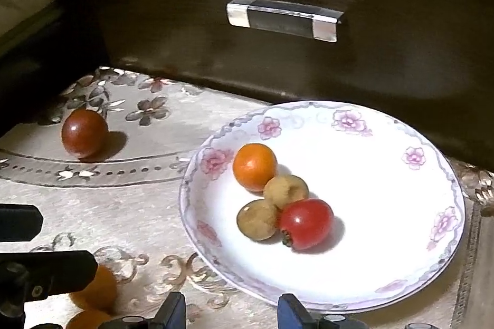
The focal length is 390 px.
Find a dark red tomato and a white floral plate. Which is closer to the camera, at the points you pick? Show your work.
Dark red tomato: at (305, 222), depth ≈ 22.2 cm
White floral plate: at (393, 194), depth ≈ 25.3 cm
Depths: 22.2 < 25.3
Closer: dark red tomato
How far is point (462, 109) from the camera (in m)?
0.249
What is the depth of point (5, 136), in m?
0.356
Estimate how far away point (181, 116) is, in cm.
34.8
